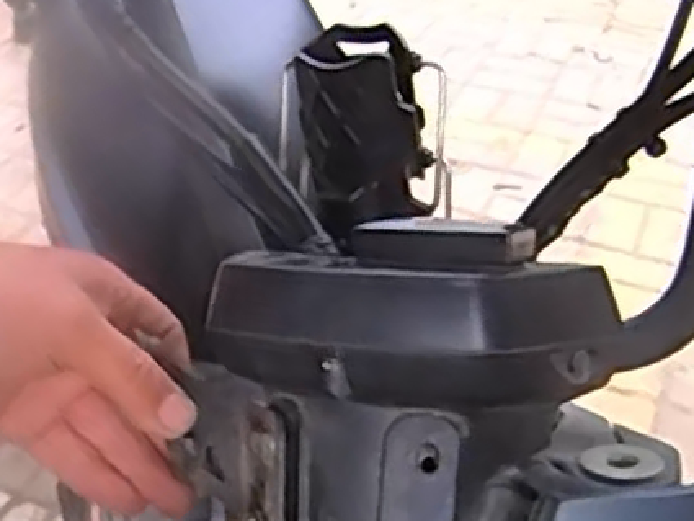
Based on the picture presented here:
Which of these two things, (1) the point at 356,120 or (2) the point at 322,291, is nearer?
(2) the point at 322,291

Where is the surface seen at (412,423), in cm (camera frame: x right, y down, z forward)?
(2.2, 5.6, 34.4)

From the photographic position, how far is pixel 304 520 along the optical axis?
0.356 meters

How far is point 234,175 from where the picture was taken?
17.23 inches

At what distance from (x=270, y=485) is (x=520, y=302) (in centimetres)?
11.1

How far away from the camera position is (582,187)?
0.369 m

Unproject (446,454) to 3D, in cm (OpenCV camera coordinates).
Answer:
(3.4, 6.7, 34.5)

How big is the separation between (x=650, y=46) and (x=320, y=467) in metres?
2.385

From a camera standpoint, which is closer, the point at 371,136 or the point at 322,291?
the point at 322,291

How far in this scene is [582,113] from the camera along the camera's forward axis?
94.86 inches

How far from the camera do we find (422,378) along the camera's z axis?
33.1 centimetres

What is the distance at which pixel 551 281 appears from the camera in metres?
0.343

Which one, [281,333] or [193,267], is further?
[193,267]

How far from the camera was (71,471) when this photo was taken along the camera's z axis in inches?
14.81

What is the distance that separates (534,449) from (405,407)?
0.223 ft

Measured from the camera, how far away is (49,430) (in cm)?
37.7

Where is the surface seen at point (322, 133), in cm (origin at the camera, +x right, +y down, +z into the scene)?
(-1.2, -6.0, 47.1)

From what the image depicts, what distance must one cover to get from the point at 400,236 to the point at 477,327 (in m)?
0.046

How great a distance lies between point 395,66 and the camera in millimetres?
457

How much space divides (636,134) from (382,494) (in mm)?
150

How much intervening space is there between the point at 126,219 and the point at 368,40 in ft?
0.469
